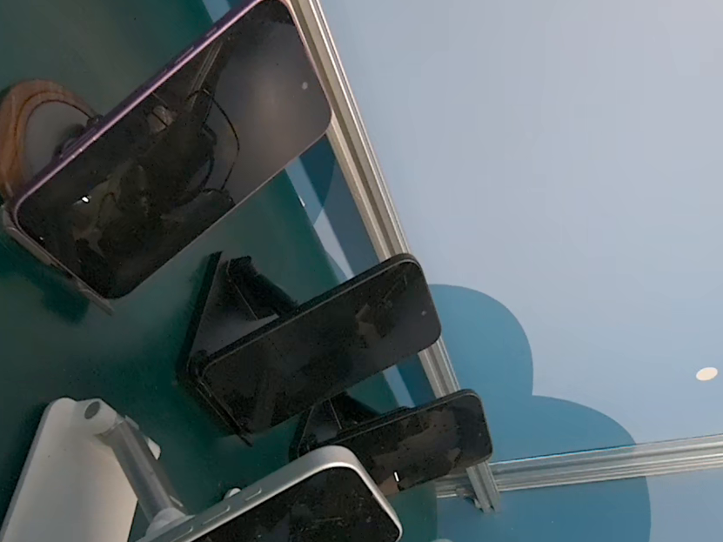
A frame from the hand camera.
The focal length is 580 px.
What's the real length of the phone seen at x=230, y=111, longest dimension, in centimetres? Return JSON.
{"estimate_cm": 14.4}
How far is the stand seen at x=90, y=474 from where the picture was taken, in centimetres? Return JSON.
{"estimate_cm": 26.7}
From this vantage point, how far off is the phone seen at x=230, y=111, in centimetres? Return JSON.
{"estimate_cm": 24.9}
With the gripper opened to 3.3 cm, will the phone seen at x=230, y=111 fit between the fingers? Return JSON.
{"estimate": false}
